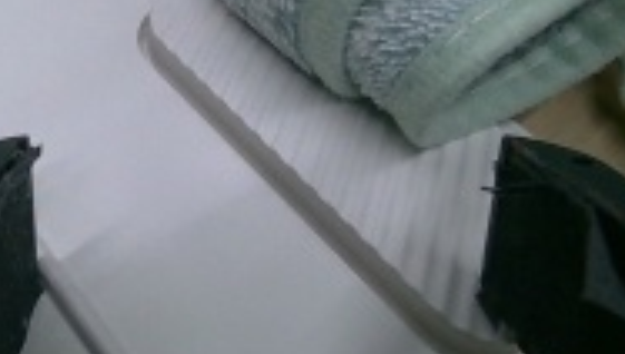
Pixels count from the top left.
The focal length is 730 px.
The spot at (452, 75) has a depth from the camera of 0.111 m.
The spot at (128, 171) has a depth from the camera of 0.113 m.
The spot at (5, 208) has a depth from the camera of 0.076 m.
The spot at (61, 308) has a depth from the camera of 0.090 m.
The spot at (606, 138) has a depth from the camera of 0.165 m.
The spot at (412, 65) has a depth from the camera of 0.112 m.
